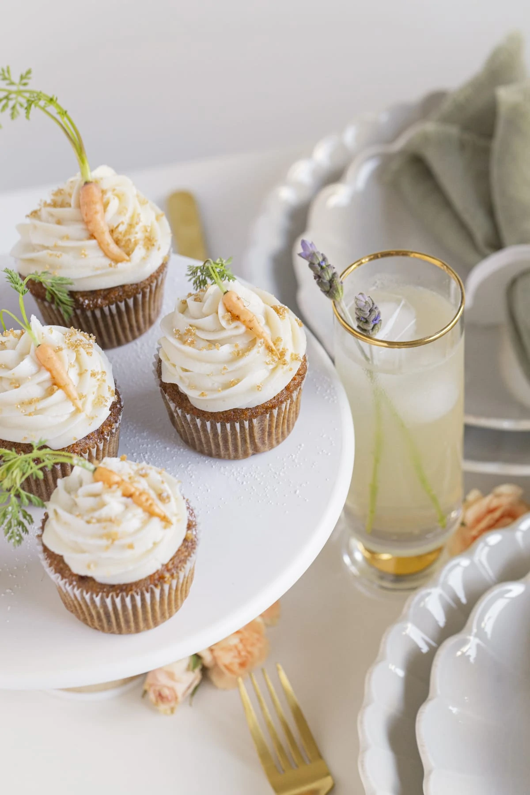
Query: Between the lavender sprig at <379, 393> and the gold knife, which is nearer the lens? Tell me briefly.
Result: The lavender sprig is nearer.
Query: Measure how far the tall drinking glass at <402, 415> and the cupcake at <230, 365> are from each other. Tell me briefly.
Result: 10 cm or so.
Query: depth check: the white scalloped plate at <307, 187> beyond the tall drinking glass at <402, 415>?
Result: yes
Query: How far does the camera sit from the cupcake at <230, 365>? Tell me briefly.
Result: 61 cm.
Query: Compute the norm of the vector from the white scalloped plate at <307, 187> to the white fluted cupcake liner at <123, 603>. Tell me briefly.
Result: Looks like 39 cm.
